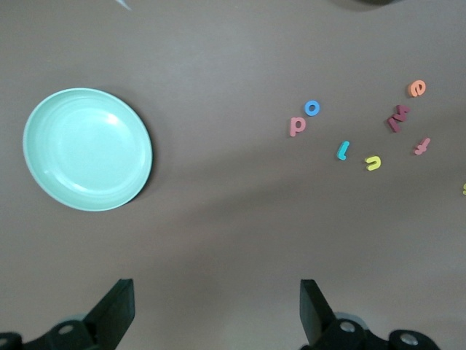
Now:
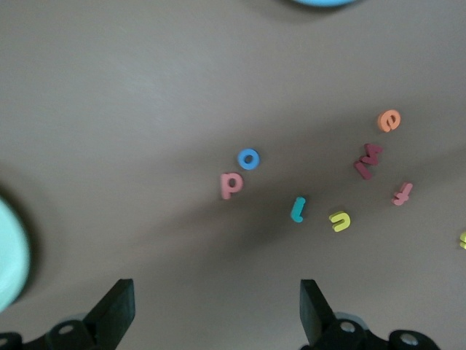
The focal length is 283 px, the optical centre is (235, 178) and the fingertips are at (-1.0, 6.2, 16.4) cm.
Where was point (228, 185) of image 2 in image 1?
[295, 126]
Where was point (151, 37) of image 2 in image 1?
[253, 12]
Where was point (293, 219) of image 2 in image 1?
[339, 157]
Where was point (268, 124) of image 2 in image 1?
[329, 83]
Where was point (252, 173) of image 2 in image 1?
[313, 118]
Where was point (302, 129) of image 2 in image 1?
[353, 89]
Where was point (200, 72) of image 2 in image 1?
[284, 41]
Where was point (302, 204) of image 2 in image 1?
[346, 146]
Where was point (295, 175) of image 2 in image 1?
[344, 123]
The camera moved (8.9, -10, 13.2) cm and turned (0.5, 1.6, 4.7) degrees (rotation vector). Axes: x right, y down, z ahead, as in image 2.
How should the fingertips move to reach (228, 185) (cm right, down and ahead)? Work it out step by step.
In image 1: (295, 126)
Lens distortion: small
With the camera's turn undone = (295, 126) rotated by (-0.5, -1.6, -4.7) degrees = (282, 124)
Parallax in y = 124 - 185 = -61 px
Pixels from centre = 124 - 178 = -54 px
Depth = (focal length * move down - pixels from centre * move ahead) / parallax = (283 * (-10) - (-54) * 13.2) / (-61) = (-2830 - (-712.8)) / (-61) = -2117.2 / (-61) = 34.7 cm
Right of the camera = (x - centre x) * depth / focal length = (228 - 235) * 34.7 / 283 = -0.9 cm
Down from the camera = (y - centre y) * depth / focal length = (185 - 178) * 34.7 / 283 = 0.9 cm
Offset = (right, down, depth) - fingertips = (-0.9, 0.9, 34.7) - (-1.0, 6.2, 16.4) = (0.1, -5.3, 18.3) cm
Between the fingers? no
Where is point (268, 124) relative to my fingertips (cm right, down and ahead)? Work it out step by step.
In image 1: (329, 83)
Lens distortion: small
With the camera's turn undone = (329, 83) rotated by (-0.5, -1.6, -4.7) degrees = (312, 80)
Parallax in x = 312 - 268 = 44 px
Pixels from centre = 312 - 235 = 77 px
Depth = (focal length * move right - pixels from centre * move ahead) / parallax = (283 * 8.9 - 77 * 13.2) / 44 = (2518.7 - 1016.4) / 44 = 1502.3 / 44 = 34.1 cm
Right of the camera = (x - centre x) * depth / focal length = (268 - 235) * 34.1 / 283 = 4.0 cm
Down from the camera = (y - centre y) * depth / focal length = (124 - 178) * 34.1 / 283 = -6.5 cm
Offset = (right, down, depth) - fingertips = (4.0, -6.5, 34.1) - (-1.0, 6.2, 16.4) = (5.0, -12.7, 17.7) cm
Between the fingers? no
